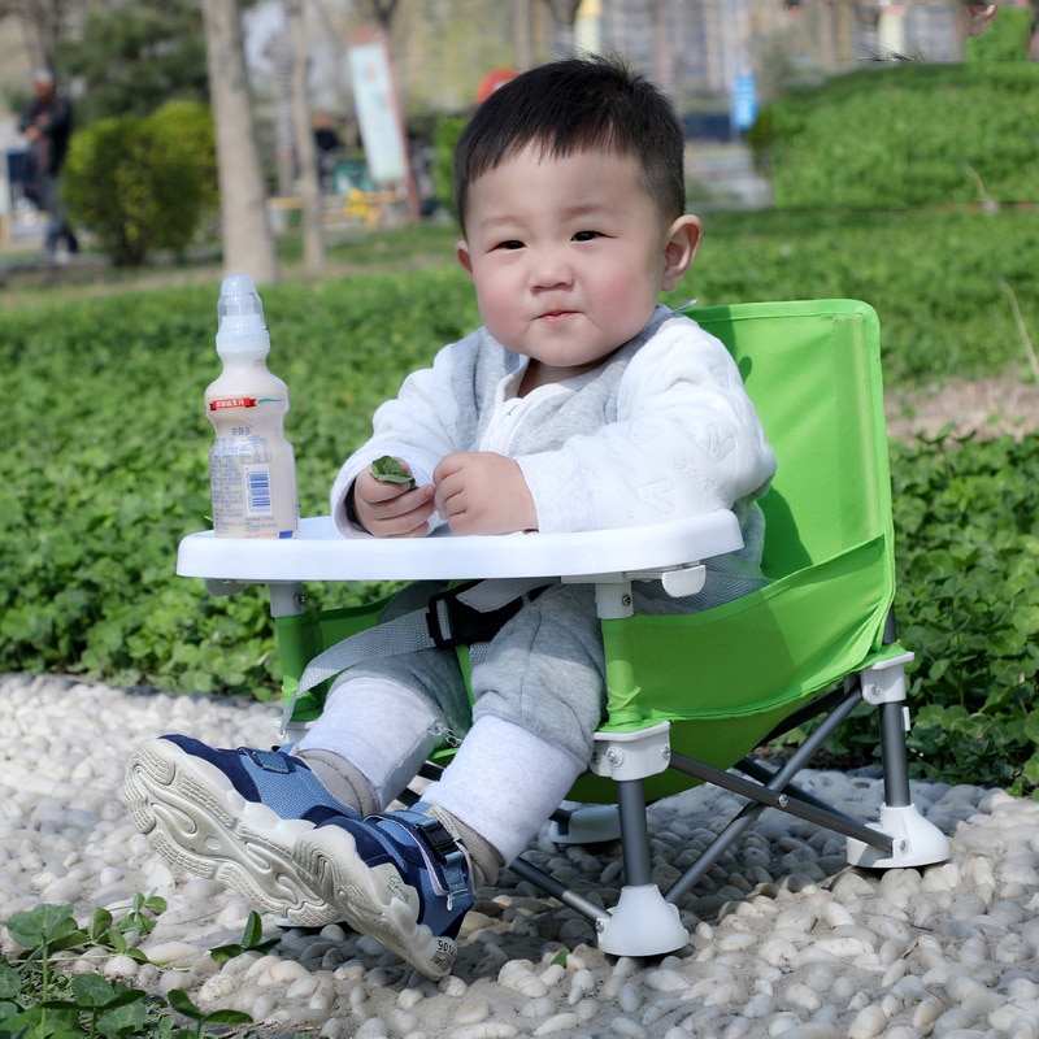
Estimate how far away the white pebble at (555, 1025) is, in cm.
190.3
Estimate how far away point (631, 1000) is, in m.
1.96
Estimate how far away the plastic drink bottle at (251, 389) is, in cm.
211.7
